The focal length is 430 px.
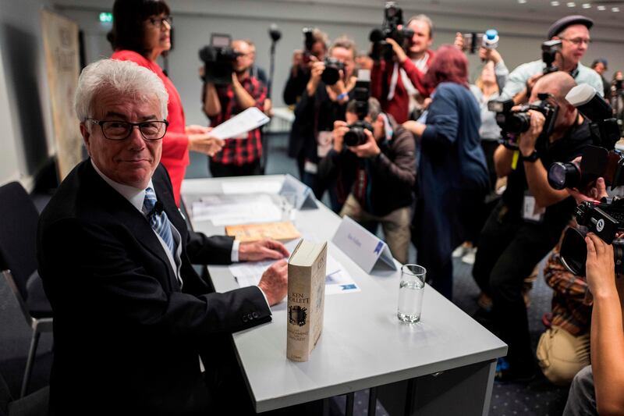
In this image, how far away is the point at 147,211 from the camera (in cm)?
113

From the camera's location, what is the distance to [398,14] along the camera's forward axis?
2852mm

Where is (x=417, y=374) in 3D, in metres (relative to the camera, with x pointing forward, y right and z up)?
(1.01, 0.25, -0.39)

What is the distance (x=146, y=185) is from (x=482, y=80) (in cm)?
244

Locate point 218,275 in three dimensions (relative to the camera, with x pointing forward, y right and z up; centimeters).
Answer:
(140, -30, -22)

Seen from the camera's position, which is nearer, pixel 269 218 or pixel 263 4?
pixel 269 218

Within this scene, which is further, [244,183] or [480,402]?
[244,183]

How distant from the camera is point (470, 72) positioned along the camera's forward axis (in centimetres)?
242

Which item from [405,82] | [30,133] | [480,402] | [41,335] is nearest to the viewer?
[480,402]

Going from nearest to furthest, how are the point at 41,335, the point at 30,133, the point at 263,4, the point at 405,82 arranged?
the point at 41,335 < the point at 405,82 < the point at 30,133 < the point at 263,4

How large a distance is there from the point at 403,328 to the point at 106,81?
959mm

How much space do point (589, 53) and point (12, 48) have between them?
15.6 ft

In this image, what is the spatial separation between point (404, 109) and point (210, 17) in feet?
17.0

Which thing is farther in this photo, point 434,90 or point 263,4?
point 263,4

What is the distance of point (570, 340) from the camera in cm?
172

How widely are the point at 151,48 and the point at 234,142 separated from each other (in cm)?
128

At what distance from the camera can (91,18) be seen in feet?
20.9

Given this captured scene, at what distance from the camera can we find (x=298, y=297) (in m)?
0.93

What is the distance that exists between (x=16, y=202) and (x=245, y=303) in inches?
48.3

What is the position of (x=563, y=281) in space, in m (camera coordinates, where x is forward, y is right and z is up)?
(1.80, 1.04, -0.30)

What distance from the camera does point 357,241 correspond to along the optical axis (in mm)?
1516

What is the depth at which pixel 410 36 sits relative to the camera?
283 centimetres

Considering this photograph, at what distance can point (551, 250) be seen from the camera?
74.4 inches
